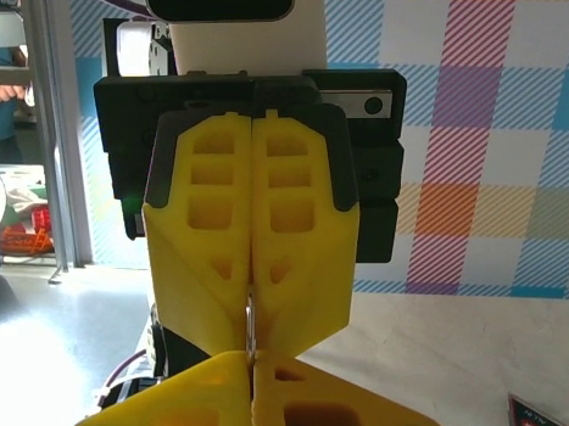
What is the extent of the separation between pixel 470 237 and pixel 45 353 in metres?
0.644

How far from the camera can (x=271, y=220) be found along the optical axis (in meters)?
0.111

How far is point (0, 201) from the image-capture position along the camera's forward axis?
630 mm

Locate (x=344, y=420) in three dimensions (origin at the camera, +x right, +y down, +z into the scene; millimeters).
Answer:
(9, 31, 73)

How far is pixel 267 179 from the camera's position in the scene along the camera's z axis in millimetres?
116

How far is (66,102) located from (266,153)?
665 millimetres

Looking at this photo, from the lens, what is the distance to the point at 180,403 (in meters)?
0.072

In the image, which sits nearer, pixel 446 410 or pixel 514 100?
pixel 446 410

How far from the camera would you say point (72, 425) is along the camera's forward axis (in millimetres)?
477

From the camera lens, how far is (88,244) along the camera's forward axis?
2.522 ft

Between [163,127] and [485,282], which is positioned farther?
[485,282]

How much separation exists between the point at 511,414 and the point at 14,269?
0.723 m

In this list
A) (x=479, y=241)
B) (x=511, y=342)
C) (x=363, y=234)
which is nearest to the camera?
(x=363, y=234)

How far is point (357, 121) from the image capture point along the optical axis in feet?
0.545

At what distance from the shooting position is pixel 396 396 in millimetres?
552

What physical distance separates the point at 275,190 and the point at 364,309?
624mm

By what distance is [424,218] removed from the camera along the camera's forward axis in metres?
0.774

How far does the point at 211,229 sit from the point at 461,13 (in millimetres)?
662

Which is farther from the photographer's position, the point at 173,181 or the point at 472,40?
the point at 472,40

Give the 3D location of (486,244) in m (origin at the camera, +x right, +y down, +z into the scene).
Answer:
(0.322, 0.049, 0.795)

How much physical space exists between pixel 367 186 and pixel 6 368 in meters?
0.549

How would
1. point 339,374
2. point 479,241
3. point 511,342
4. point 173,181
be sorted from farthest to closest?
point 479,241, point 511,342, point 339,374, point 173,181

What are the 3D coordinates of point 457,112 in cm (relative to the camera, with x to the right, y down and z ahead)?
(24.9, -14.6, 71.1)
